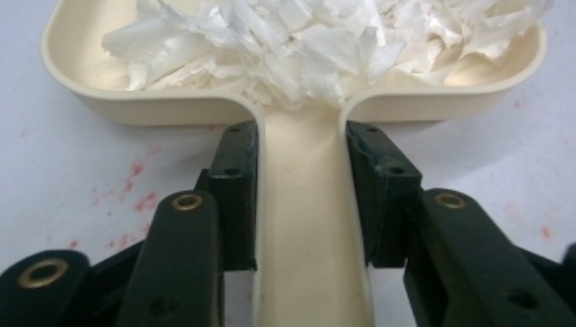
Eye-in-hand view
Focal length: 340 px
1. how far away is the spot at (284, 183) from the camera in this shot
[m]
roughly 0.098 metres
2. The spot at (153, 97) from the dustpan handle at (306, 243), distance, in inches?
roughly 2.3 inches
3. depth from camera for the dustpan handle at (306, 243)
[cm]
roughly 9.0 centimetres
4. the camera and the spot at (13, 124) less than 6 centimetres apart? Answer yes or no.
no
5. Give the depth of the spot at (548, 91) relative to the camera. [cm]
roughly 14.7 centimetres
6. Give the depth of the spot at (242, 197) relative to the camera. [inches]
roughly 2.8 inches
